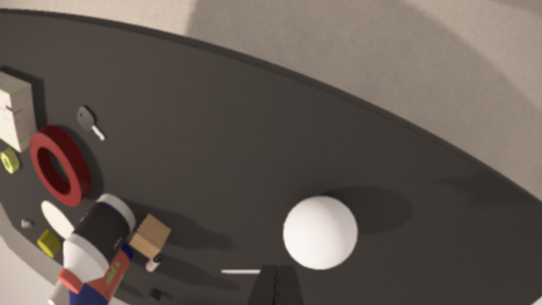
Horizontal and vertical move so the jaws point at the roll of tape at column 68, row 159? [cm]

left: 25.6 cm / up: 1.6 cm

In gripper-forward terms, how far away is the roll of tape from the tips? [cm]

9.5 cm

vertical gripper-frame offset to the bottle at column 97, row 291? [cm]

down: 14.9 cm

